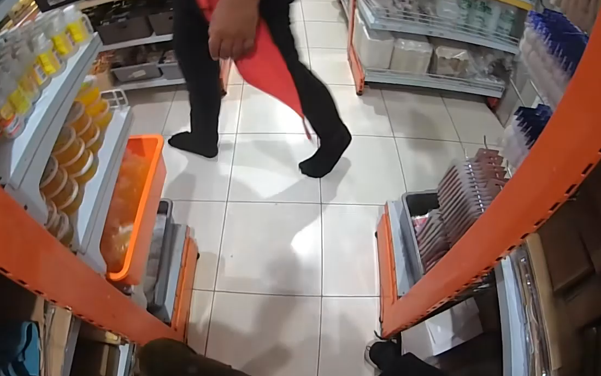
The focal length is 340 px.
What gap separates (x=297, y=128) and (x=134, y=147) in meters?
0.978

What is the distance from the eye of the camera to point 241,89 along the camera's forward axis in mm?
1816

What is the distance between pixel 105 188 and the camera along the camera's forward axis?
1.896 ft

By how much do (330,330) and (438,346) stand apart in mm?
451

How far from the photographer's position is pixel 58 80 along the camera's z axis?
426 mm

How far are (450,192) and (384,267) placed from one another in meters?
0.507

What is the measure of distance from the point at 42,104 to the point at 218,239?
994mm

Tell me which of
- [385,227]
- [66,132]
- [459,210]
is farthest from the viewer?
[385,227]

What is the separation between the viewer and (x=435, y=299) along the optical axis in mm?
733

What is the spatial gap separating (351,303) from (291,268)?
0.891 ft

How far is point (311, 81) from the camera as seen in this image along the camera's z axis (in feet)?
3.739

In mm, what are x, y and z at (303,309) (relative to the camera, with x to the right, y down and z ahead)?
(23, 438, 1172)

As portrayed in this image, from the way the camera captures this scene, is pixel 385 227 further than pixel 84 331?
Yes

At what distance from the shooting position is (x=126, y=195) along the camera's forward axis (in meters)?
0.741

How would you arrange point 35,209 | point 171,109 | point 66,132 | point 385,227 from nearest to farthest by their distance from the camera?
point 35,209 → point 66,132 → point 385,227 → point 171,109

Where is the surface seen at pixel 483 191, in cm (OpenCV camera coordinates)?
(42.9, 0.3, 69.3)

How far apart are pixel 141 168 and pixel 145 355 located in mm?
480

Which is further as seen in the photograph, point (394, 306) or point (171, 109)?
point (171, 109)

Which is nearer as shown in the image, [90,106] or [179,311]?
[90,106]

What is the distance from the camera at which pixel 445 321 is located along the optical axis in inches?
31.15

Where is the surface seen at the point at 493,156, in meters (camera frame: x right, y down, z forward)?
(0.498, -0.080, 0.747)

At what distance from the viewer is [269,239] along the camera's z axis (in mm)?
1340

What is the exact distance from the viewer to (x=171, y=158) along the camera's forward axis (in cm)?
155.2
